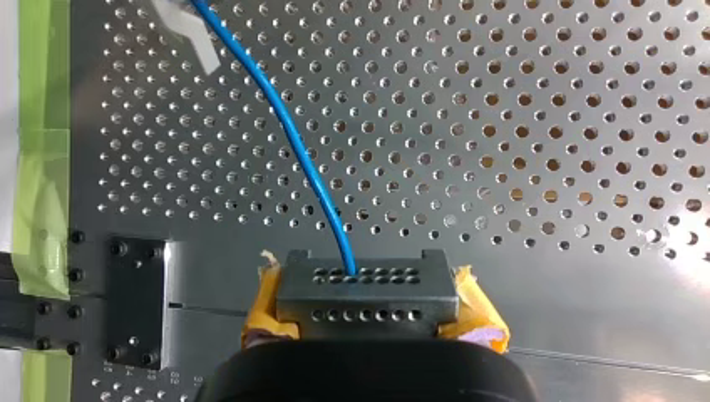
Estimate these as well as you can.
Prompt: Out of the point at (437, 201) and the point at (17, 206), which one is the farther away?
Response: The point at (17, 206)

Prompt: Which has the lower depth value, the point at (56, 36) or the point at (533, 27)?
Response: The point at (533, 27)

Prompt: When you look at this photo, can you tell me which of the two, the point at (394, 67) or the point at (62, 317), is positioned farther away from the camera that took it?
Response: The point at (62, 317)

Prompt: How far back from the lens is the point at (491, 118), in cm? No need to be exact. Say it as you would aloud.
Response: Thirty-two centimetres

